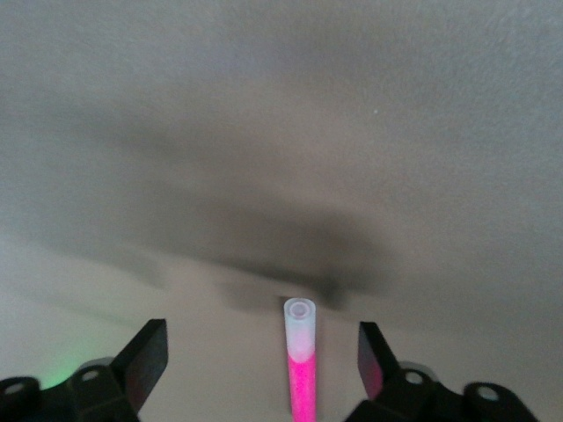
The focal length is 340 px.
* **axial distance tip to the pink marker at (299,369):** 30mm
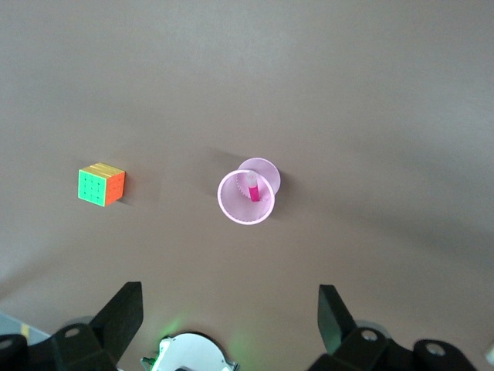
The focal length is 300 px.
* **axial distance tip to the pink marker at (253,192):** 340mm
